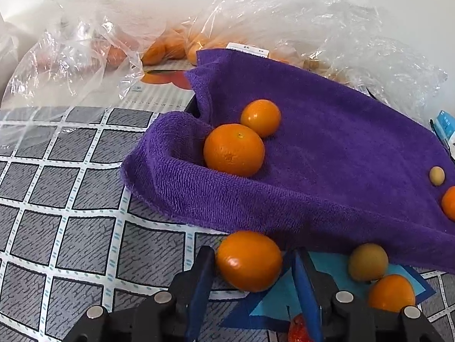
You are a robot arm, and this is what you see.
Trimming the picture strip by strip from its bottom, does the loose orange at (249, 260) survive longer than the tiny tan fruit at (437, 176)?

no

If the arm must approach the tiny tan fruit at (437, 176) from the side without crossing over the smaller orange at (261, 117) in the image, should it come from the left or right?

right

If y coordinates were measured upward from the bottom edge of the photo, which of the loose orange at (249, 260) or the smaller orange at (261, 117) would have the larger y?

the smaller orange

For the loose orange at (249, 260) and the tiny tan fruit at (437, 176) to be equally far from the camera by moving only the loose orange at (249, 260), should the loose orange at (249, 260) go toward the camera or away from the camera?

away from the camera

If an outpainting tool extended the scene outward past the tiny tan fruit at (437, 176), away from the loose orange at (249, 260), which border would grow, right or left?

right

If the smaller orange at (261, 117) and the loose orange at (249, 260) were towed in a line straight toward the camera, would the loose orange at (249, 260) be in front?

yes

